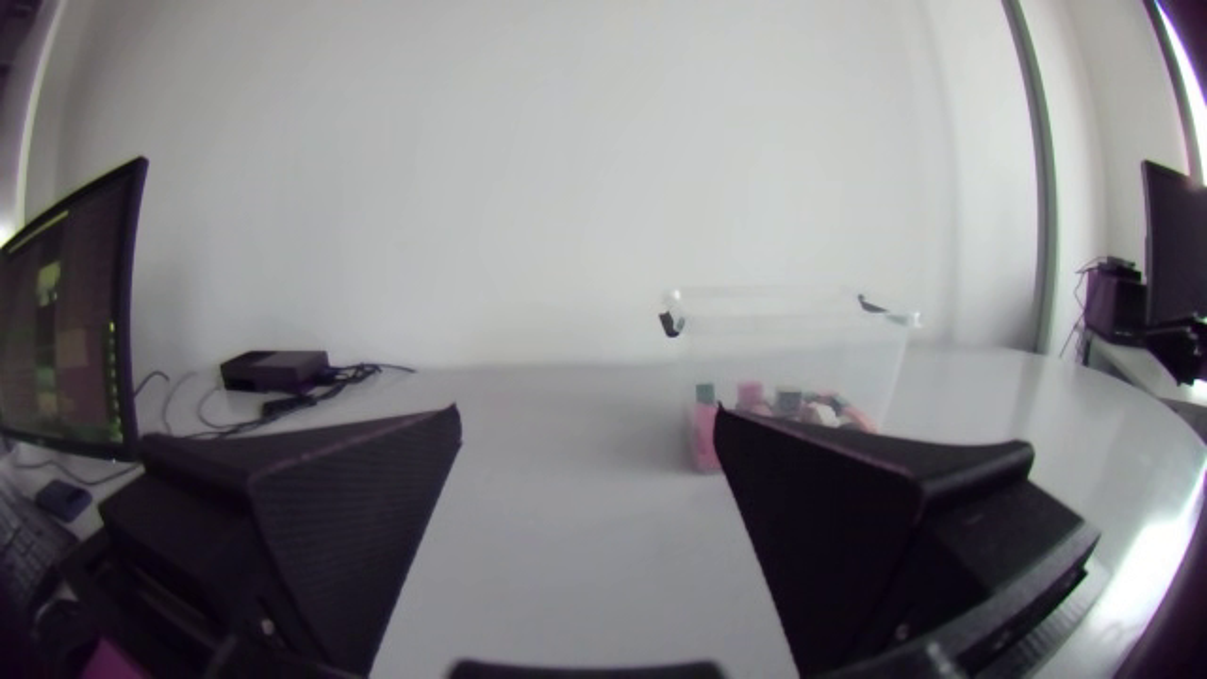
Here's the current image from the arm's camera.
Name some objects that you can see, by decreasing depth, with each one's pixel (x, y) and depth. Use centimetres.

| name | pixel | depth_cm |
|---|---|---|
| black power adapter box | [289, 372] | 65.0 |
| pink block | [706, 459] | 42.2 |
| pink block | [749, 393] | 40.0 |
| clear plastic storage box | [834, 359] | 37.7 |

